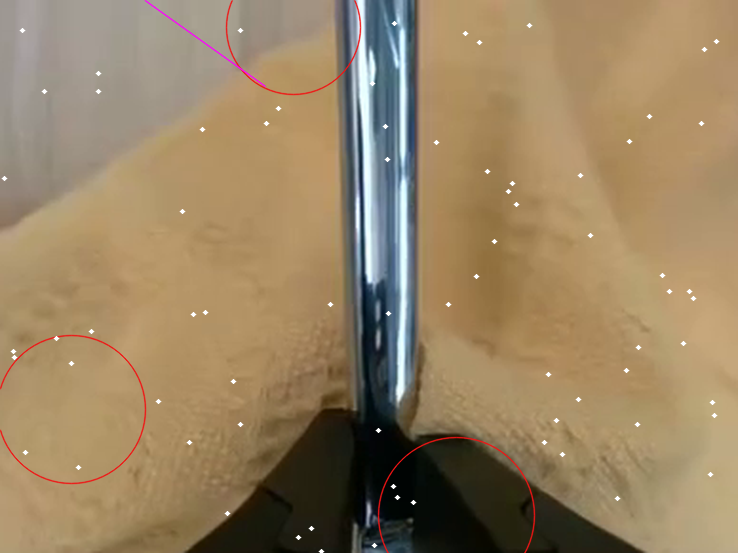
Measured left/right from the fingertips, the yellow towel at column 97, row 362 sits 5.6 centimeters to the left.
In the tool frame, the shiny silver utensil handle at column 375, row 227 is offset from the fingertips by 0.2 centimeters to the left, 3.9 centimeters up and 0.5 centimeters back.
